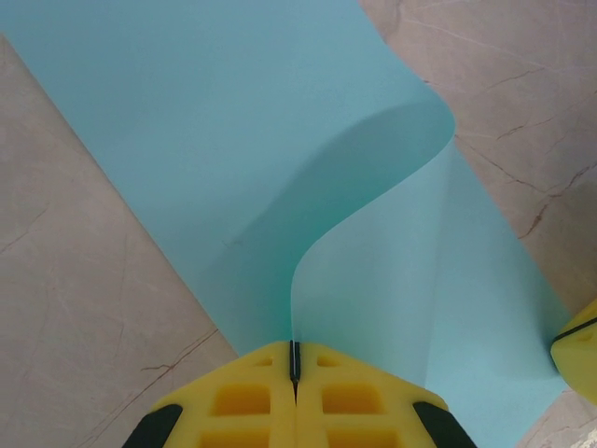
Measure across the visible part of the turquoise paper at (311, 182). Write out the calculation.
Real size: about 9.9 cm
Edge pixels: (182, 278), (435, 93)
Size in the image = sqrt((435 - 182)^2 + (278 - 93)^2) = 313 px
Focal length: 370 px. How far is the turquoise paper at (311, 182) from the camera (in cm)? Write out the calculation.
Depth = focal length * real size / size in the image = 370 * 9.9 / 313 = 11.7 cm
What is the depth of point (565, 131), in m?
0.128
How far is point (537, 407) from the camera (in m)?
0.119
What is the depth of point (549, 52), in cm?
12.9
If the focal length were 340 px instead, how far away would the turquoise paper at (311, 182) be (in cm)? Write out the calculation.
Depth = focal length * real size / size in the image = 340 * 9.9 / 313 = 10.8 cm
